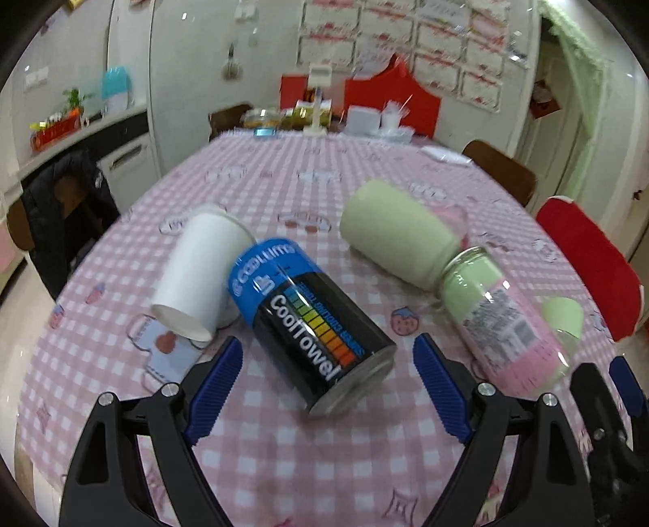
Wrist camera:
Estimate the camera's range to the point at (355, 355). -> Roughly 114 millimetres.
What's the camera depth reading for the point at (474, 351)? -> Roughly 168 millimetres.
Give me the range from the camera to the white paper cup near (199, 276). -> Roughly 157 millimetres.
How much is the distance from the pink checked tablecloth near (284, 446) to the white paper cup near (199, 276)? -> Roughly 126 millimetres.
I want to know how far the pink checked tablecloth near (284, 446) is from the camera. -> Roughly 128 millimetres.
